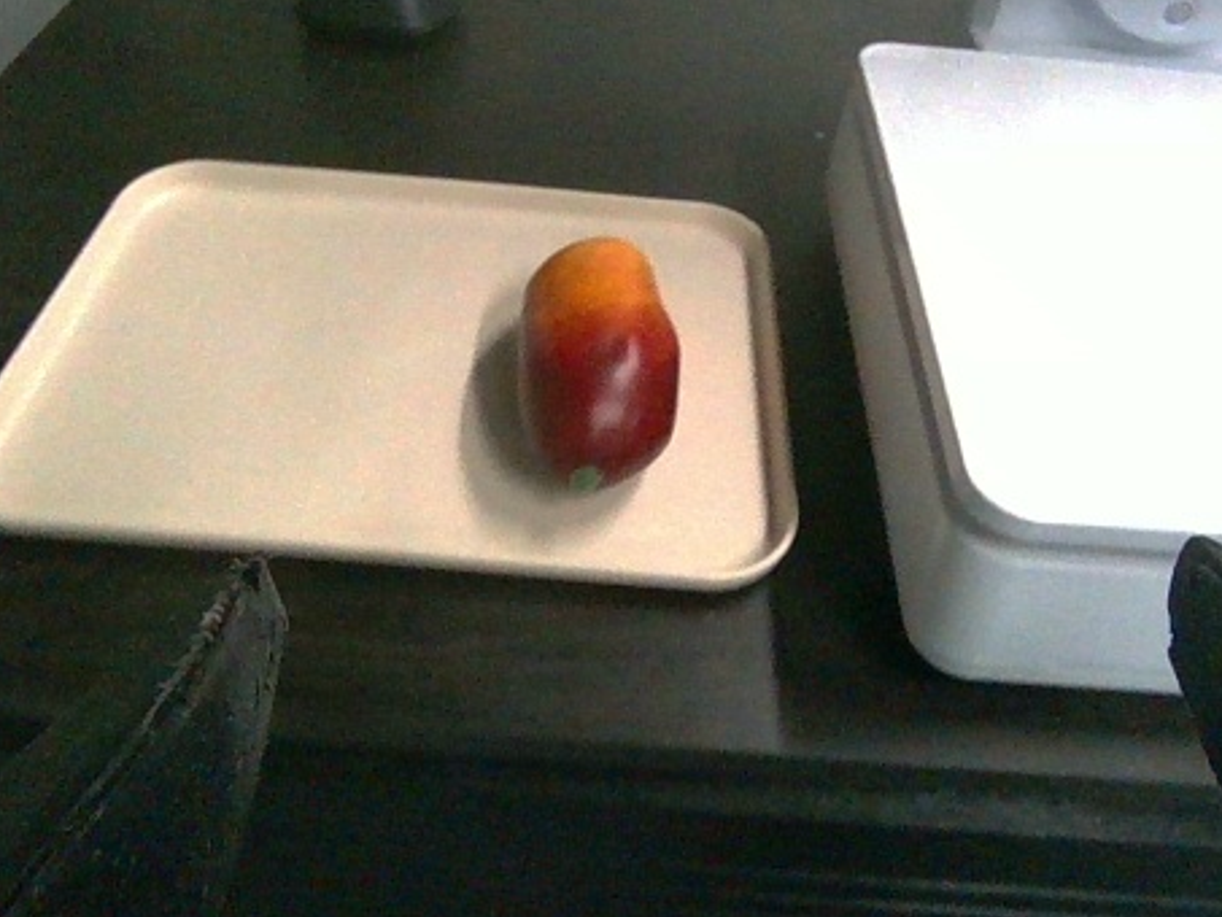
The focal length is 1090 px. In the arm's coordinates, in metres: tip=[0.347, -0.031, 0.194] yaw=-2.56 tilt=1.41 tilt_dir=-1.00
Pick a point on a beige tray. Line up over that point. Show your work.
Beige tray: pixel (219, 368)
Spot straight below the gripper: below the image
Gap right in the image ≈ -0.151 m
Gap up in the image ≈ 0.268 m
Image right, in the arm's axes = (cos(yaw), sin(yaw)) = (cos(-2.56), sin(-2.56)) = (-0.836, -0.549)
Image up, in the arm's axes = (-sin(yaw), cos(yaw)) = (0.549, -0.836)
Move = gap right × image right + gap up × image up = -0.151 × (-0.836, -0.549) + 0.268 × (0.549, -0.836) = (0.273, -0.141) m
Goal = tip + move = (0.347, -0.031) + (0.273, -0.141) = (0.620, -0.172) m
Length of the move = √(0.273² + (-0.141)²) = 0.307 m
Lined up before the move (within 0.02 m)? 0.307 ≥ 0.02, so no
